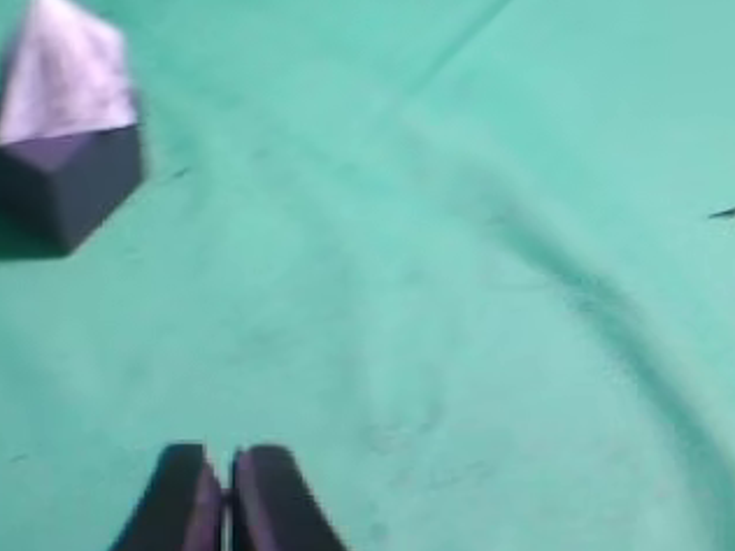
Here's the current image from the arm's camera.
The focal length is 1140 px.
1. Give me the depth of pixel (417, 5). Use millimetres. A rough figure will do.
639 millimeters
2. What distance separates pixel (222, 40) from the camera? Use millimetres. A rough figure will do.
616 millimeters
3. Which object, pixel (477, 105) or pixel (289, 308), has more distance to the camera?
Pixel (477, 105)
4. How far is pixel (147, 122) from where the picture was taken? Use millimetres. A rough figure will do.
577 millimeters
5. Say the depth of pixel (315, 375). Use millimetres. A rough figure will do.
492 millimeters
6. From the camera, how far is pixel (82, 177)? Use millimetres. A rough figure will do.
502 millimeters
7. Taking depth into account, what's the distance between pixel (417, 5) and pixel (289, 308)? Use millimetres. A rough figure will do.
219 millimeters
